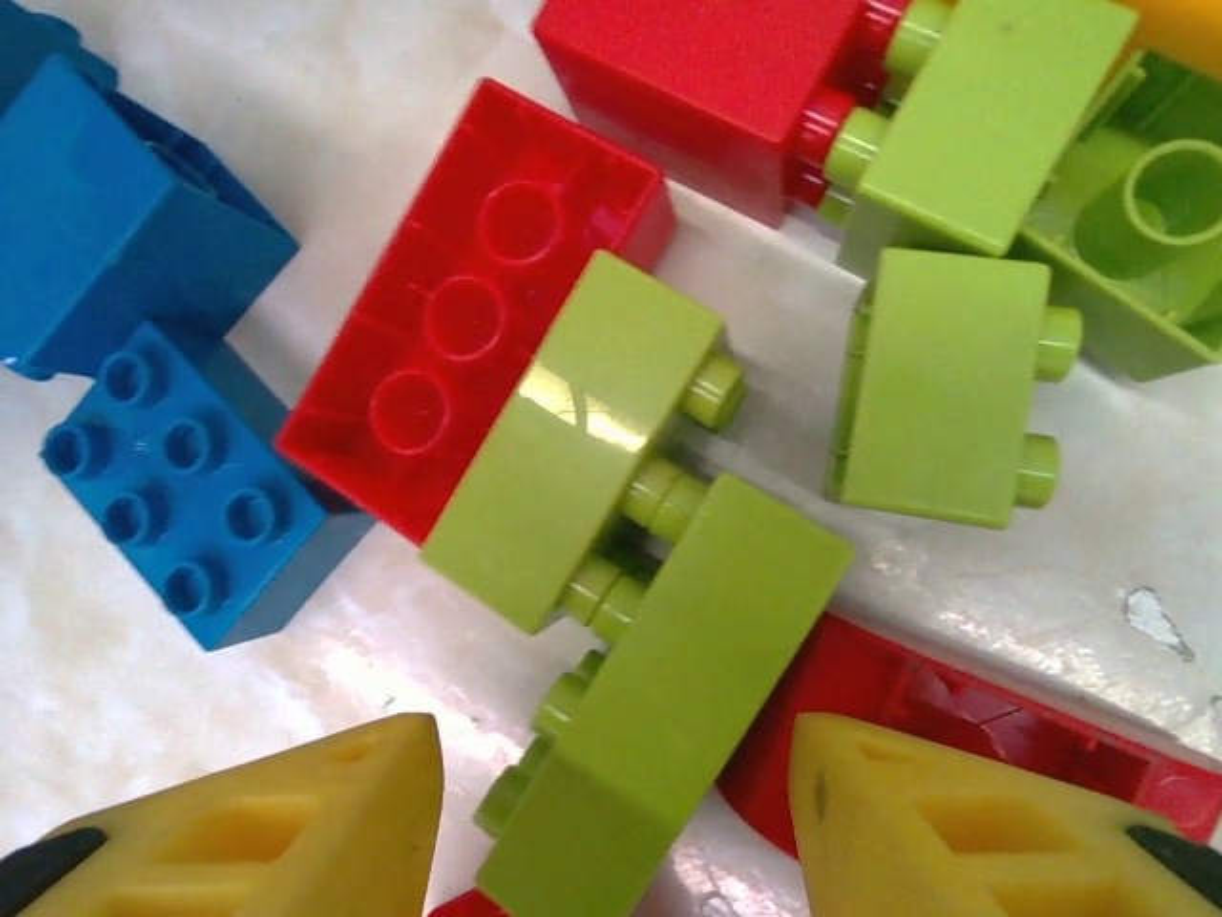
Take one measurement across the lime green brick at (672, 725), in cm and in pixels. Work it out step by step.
Real span: about 2.0 cm
Edge pixels: (595, 676), (727, 760)
Span in the image = sqrt((727 - 595)^2 + (760 - 676)^2) = 156 px
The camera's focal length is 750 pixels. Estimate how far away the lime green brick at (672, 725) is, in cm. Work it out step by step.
Depth = focal length * real span / span in the image = 750 * 2.0 / 156 = 9.6 cm
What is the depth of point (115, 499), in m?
0.12
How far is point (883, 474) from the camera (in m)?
0.09
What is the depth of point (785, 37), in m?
0.09
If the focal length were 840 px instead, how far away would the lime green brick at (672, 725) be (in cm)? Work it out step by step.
Depth = focal length * real span / span in the image = 840 * 2.0 / 156 = 10.8 cm
